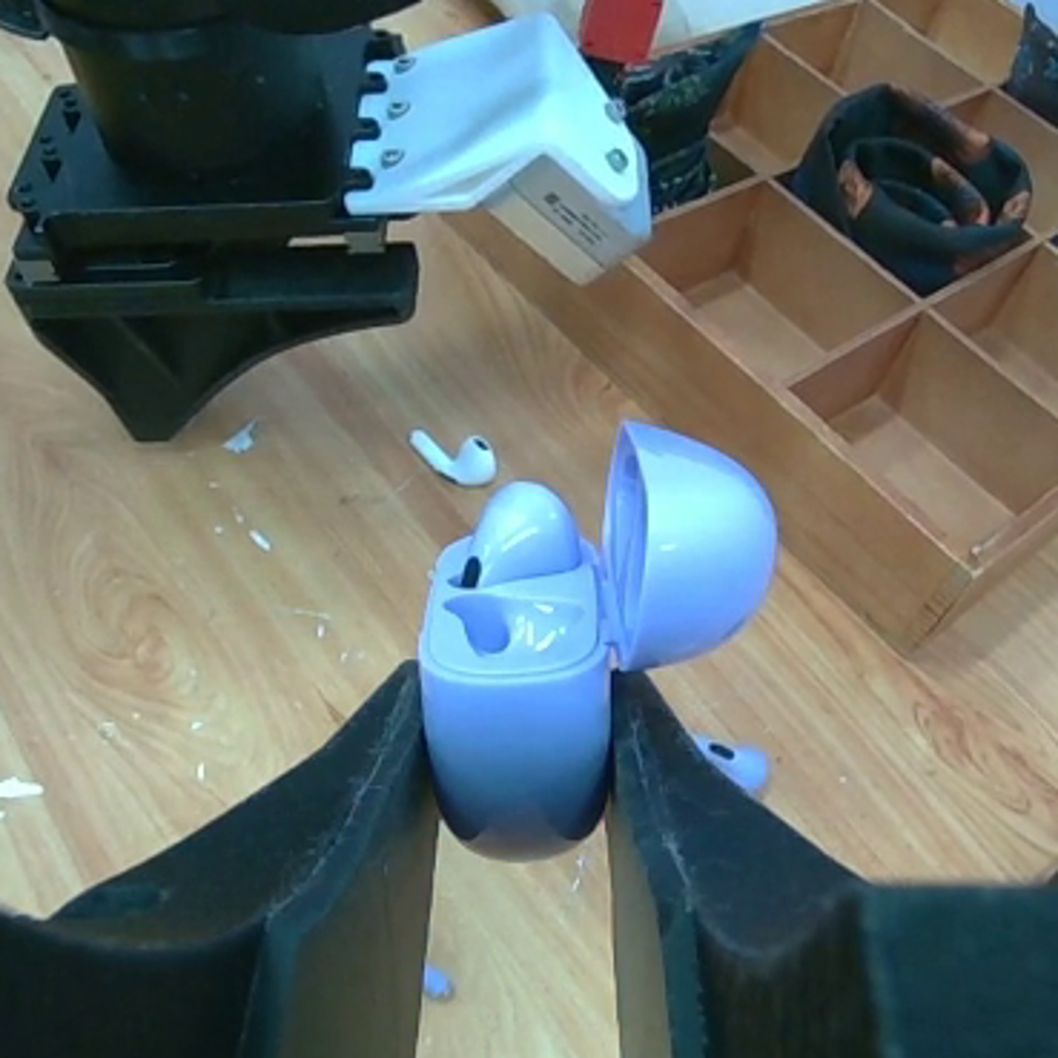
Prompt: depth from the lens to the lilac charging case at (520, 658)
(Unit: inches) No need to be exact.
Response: 4 in

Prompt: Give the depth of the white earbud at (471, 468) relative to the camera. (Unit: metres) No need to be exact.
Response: 0.37 m

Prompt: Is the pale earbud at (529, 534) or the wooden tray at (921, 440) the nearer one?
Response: The pale earbud

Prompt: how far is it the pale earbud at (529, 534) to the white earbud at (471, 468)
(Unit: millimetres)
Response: 242 mm

